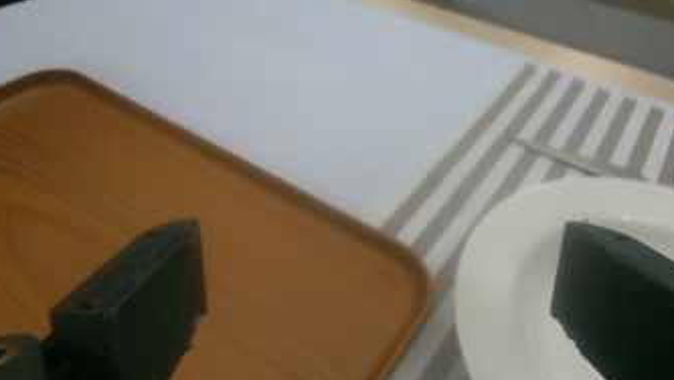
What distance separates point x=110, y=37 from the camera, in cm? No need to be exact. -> About 45 cm from the camera.
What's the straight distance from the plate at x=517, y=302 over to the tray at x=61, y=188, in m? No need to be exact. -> Roughly 0.29 m.
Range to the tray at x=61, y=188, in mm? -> Maybe 293 mm.
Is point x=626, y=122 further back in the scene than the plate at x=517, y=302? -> Yep.
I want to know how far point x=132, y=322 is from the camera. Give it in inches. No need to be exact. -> 3 in, roughly.
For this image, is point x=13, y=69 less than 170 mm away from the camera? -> Nope.
